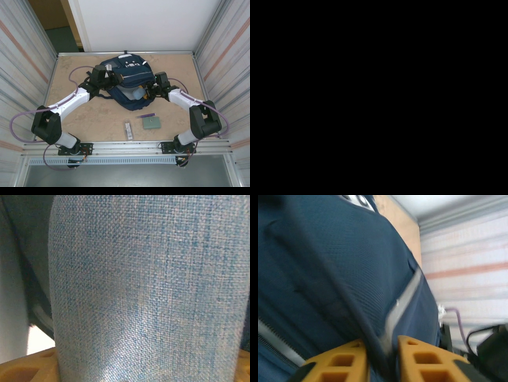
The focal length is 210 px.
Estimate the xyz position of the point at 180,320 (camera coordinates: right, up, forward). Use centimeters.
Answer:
(1.7, -1.0, 6.2)

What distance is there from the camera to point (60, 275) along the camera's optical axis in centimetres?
6.9

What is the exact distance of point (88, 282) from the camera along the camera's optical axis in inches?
2.63

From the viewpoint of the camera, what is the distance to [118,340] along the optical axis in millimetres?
68

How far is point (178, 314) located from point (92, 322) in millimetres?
27

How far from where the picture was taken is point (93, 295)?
67 mm

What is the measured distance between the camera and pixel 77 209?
63 millimetres

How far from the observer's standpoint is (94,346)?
0.070m

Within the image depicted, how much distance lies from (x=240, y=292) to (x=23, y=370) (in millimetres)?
76

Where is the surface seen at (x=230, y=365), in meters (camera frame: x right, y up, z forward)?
(0.033, -0.024, 0.063)

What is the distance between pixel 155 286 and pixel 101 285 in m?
0.017

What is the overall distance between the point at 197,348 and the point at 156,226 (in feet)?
0.126

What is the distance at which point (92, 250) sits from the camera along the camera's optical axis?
0.064 metres

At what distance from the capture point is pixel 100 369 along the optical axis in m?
0.071

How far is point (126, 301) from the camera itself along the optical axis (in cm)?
6.5

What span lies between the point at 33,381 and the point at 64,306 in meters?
0.024

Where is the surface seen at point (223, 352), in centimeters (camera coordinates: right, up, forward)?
(3.0, -1.9, 6.2)

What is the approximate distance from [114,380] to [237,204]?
66mm
